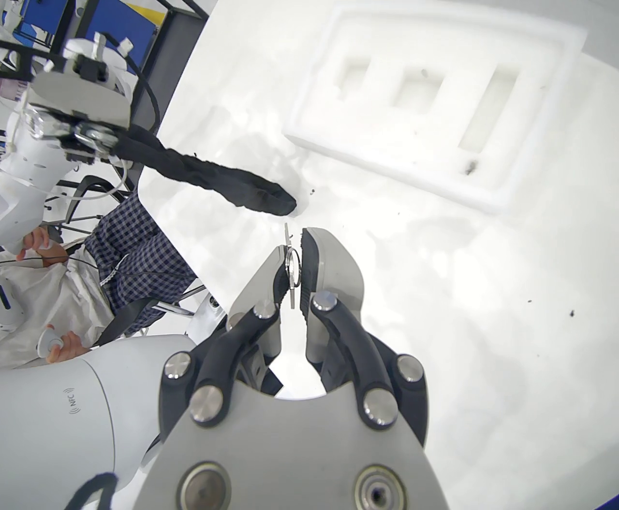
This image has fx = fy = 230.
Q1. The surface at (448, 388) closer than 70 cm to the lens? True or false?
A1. True

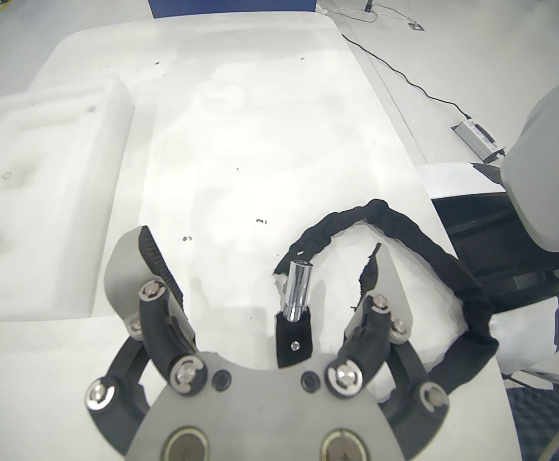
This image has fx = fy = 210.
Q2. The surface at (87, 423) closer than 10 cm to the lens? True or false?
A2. False

